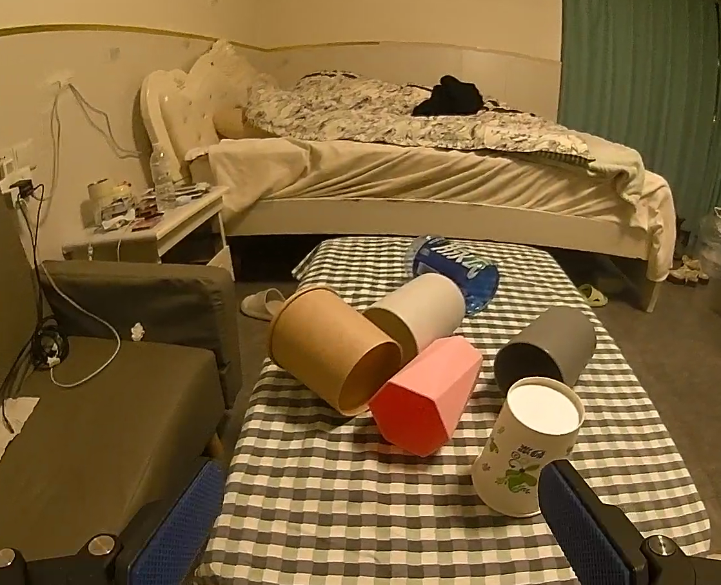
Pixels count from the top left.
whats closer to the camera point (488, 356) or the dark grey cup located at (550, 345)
The nearer one is the dark grey cup located at (550, 345).
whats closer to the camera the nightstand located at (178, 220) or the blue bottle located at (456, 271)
The nearer one is the blue bottle.
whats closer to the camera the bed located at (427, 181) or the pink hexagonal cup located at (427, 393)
The nearer one is the pink hexagonal cup.
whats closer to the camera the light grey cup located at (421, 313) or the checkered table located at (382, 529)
The nearer one is the checkered table.
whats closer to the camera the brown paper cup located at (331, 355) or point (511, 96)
The nearer one is the brown paper cup located at (331, 355).
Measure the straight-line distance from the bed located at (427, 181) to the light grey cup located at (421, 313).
approx 1096 mm
